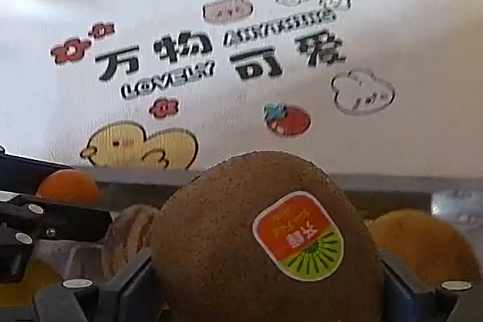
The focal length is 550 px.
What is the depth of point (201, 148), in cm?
32.6
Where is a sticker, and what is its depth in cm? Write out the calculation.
Pixel: (300, 236)
Edge pixels: (274, 203), (328, 276)
Apparent size = √((328 - 274)² + (276 - 203)²) = 91 px
Actual size ≈ 1.9 cm
Depth = focal length × actual size / apparent size = 550 × 1.9 / 91 = 11.5 cm
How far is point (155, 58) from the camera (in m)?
0.385
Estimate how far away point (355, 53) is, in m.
0.378
